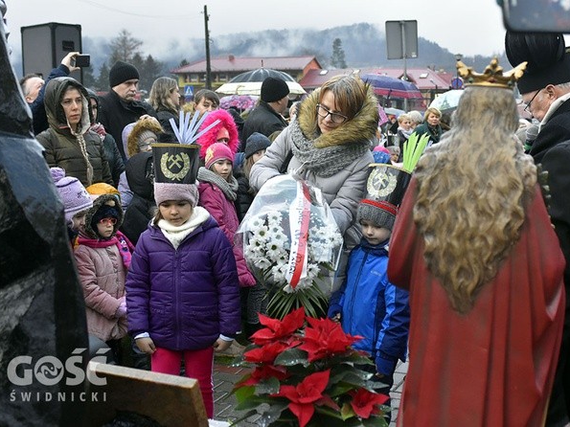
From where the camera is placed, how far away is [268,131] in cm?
796

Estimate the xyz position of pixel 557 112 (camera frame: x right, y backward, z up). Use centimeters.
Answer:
(149, -441, 55)

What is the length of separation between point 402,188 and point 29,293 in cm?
271

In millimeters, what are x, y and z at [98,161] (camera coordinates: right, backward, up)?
(-1394, -6070, 390)

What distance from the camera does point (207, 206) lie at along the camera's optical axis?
18.5 feet

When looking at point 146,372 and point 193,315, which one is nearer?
point 146,372

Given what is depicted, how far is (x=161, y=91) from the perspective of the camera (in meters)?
8.54

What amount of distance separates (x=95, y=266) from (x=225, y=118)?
205 cm

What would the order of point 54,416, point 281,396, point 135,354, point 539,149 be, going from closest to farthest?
point 54,416 < point 281,396 < point 539,149 < point 135,354

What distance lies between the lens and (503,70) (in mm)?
2684

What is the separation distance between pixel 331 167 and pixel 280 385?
175cm

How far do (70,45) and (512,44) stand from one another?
6.13m

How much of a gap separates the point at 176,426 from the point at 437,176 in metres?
1.15

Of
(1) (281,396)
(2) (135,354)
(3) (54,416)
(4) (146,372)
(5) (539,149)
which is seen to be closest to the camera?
(3) (54,416)

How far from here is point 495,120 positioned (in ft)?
8.58

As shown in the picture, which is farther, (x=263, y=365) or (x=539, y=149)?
(x=539, y=149)

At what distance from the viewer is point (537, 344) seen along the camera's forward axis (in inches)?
103

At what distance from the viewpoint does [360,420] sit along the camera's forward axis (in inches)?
119

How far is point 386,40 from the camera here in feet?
48.0

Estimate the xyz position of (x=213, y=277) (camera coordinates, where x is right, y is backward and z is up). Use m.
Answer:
(-0.41, -4.68, -0.37)

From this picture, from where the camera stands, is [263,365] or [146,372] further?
[263,365]

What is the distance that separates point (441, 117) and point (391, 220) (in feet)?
24.7

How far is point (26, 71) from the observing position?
369 inches
